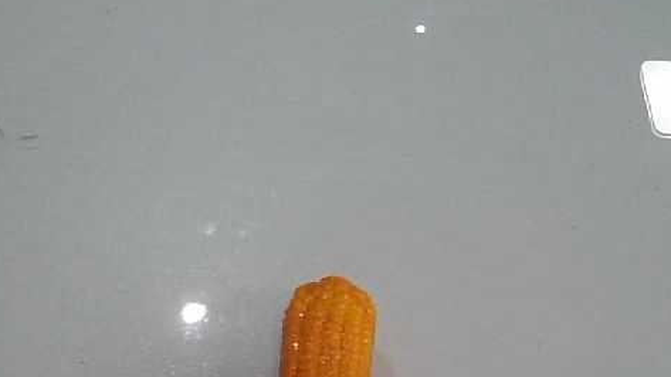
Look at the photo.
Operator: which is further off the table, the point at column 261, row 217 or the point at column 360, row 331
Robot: The point at column 360, row 331
